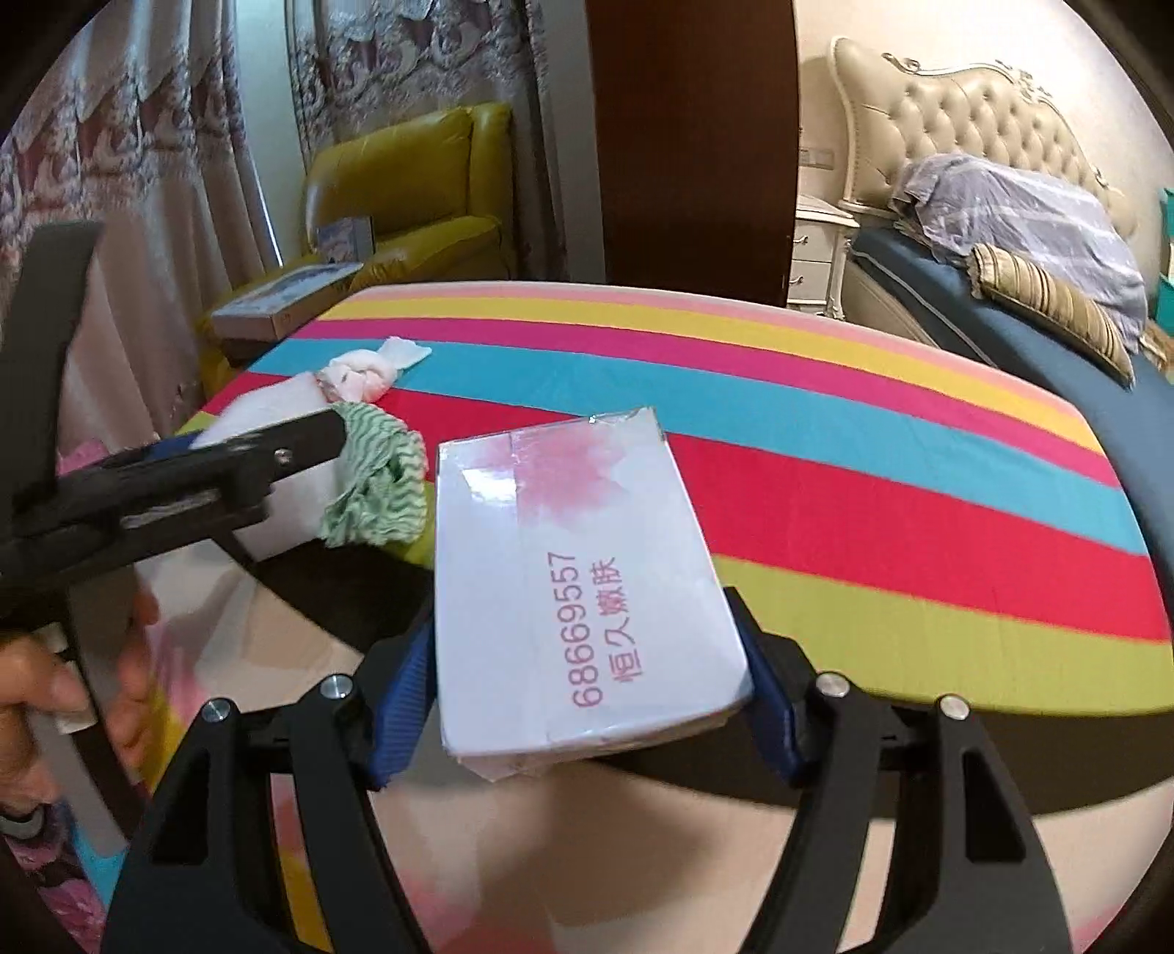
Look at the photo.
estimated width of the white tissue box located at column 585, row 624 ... 6.5 cm
